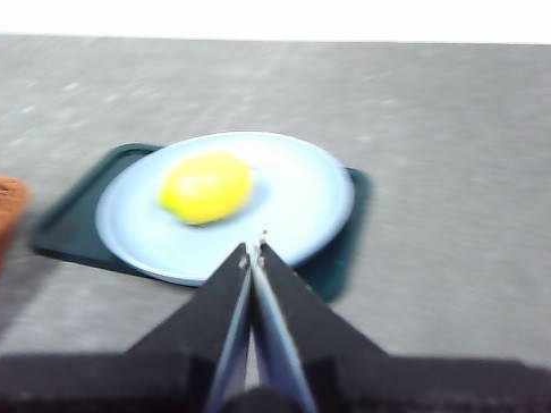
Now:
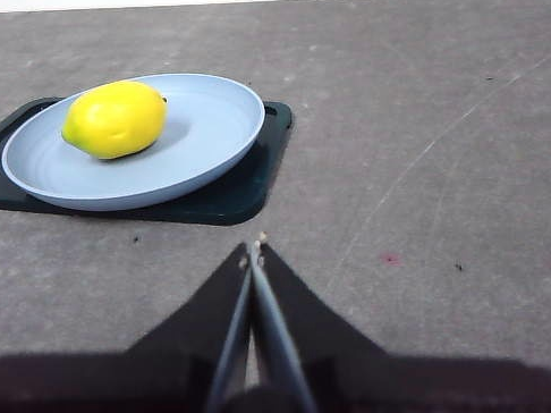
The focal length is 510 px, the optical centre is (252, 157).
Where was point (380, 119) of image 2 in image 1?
[459, 198]
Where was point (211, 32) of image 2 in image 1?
[284, 74]
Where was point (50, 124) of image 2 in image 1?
[140, 180]
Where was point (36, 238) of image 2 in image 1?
[129, 303]
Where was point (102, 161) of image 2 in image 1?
[189, 226]
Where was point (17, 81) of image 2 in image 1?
[101, 118]
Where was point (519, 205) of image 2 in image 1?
out of view
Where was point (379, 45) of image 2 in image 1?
[456, 105]
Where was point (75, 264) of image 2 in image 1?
hidden
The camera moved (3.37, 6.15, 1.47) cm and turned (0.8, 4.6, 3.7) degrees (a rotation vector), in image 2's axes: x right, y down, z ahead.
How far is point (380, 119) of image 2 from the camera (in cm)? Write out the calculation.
Same point in image 1: (459, 198)
Lens distortion: small
With the camera's turn undone = (459, 198) rotated by (-0.8, -4.6, -3.7) degrees = (415, 192)
Disparity in y = 192 - 119 = 73 px
Pixels from centre = 192 - 157 = 35 px
Depth = (focal length · move down - pixels from centre · move ahead) / disparity = (510 · 6.15 - 35 · 1.47) / 73 = (3136.5 - 51.45) / 73 = 3085.05 / 73 = 42.3 cm
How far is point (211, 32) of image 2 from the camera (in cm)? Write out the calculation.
Same point in image 1: (284, 74)
Lens distortion: small
With the camera's turn undone = (284, 74) rotated by (-0.8, -4.6, -3.7) degrees = (238, 81)
Disparity in y = 81 - 32 = 49 px
Pixels from centre = 81 - 157 = -76 px
Depth = (focal length · move down - pixels from centre · move ahead) / disparity = (510 · 6.15 - (-76) · 1.47) / 49 = (3136.5 - (-111.72)) / 49 = 3248.22 / 49 = 66.3 cm
